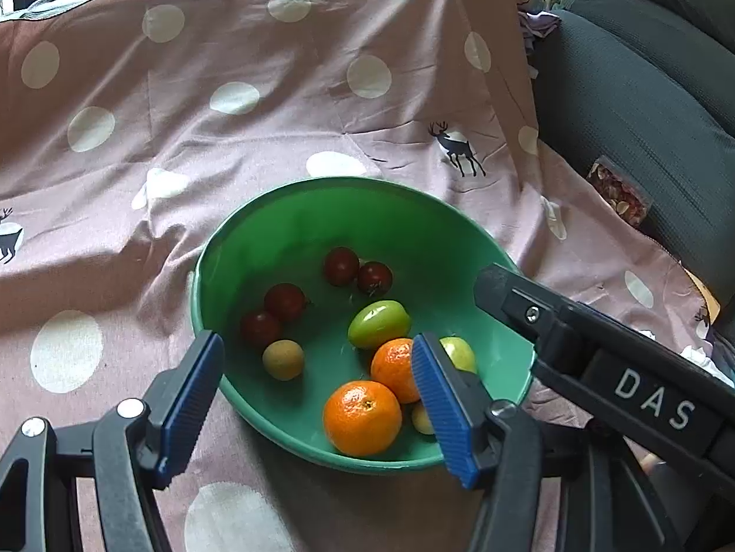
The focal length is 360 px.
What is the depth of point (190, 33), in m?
0.434
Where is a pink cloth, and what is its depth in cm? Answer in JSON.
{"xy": [123, 121], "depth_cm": 38.4}
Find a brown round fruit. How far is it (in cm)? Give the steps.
Location: (342, 263)
Edge pixels: (341, 247), (341, 286)
Size in the image = 286 - 247 = 39 px
Real size ≈ 3.1 cm
Distance = focal length * real size / size in the image = 360 * 3.1 / 39 = 28.6 cm
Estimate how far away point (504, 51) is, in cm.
48.2
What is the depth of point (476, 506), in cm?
16.6
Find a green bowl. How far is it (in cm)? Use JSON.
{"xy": [279, 237], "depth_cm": 26.6}
